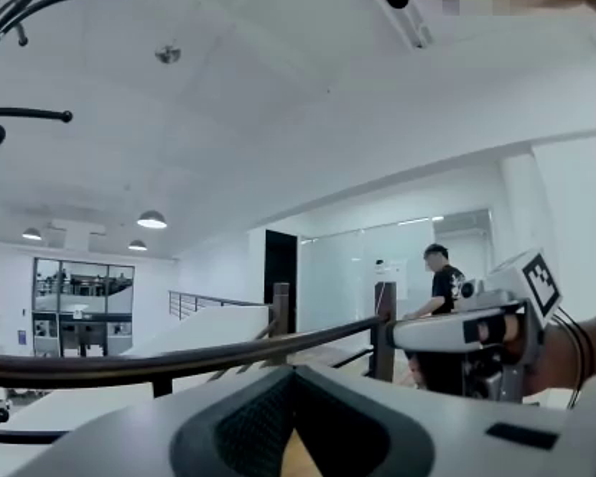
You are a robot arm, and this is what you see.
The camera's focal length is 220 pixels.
**Question:** I want to know how far point (x=262, y=237) is from the camera. I need it in m.
**Answer:** approx. 3.9 meters

**Question:** What distance separates point (x=356, y=72) from the camera (m)?
**Answer:** approx. 2.2 meters

**Question:** Find out if point (x=214, y=244) is farther than 10 meters from the camera
Return a boolean.
**Answer:** false

**Question:** Hey, which is nearer the camera, point (x=346, y=289) or point (x=437, y=181)?
**Answer:** point (x=437, y=181)

